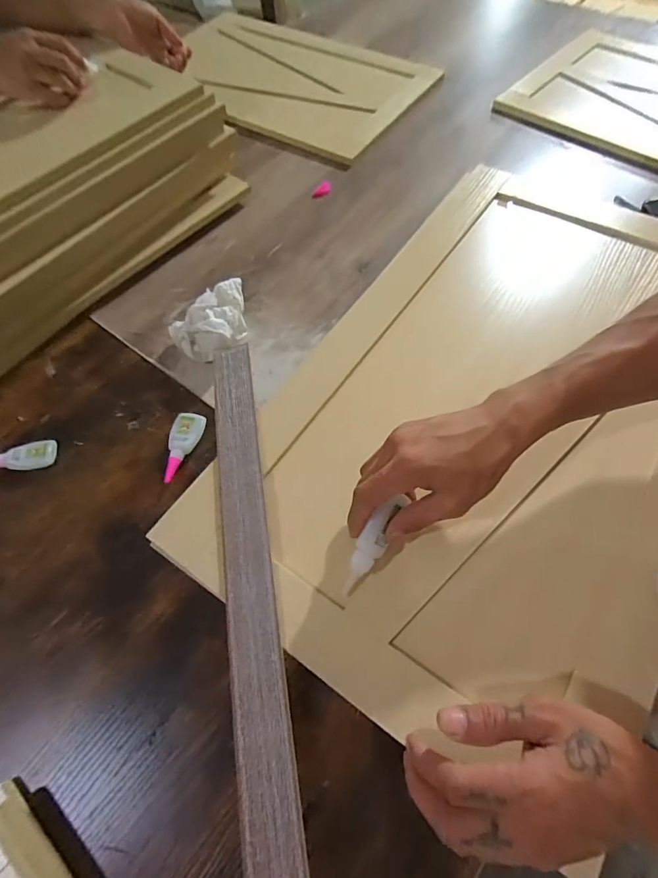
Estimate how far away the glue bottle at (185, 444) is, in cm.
57.4
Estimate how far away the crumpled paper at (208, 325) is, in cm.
64.7
